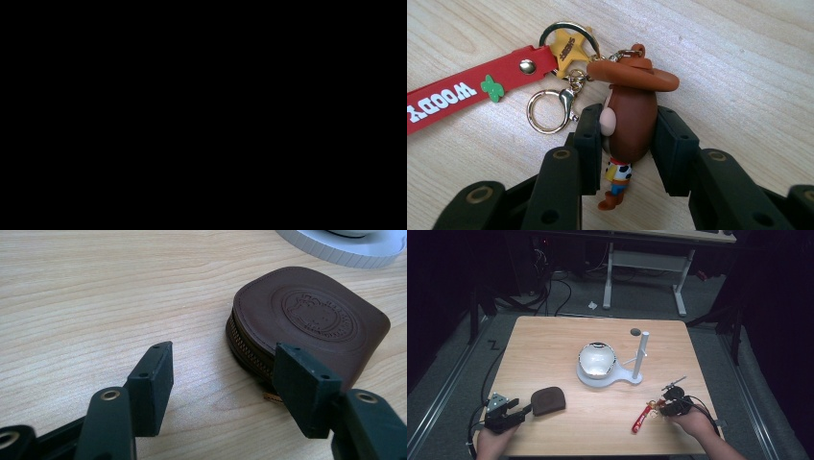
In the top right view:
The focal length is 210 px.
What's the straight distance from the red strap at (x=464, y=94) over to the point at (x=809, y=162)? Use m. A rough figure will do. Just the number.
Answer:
0.18
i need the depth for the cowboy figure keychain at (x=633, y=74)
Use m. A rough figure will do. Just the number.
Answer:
0.07
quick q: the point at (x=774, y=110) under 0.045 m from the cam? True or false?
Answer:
false
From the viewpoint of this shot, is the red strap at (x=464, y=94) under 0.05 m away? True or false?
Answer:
false
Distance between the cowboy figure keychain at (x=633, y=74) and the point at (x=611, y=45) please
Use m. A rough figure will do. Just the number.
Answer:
0.04
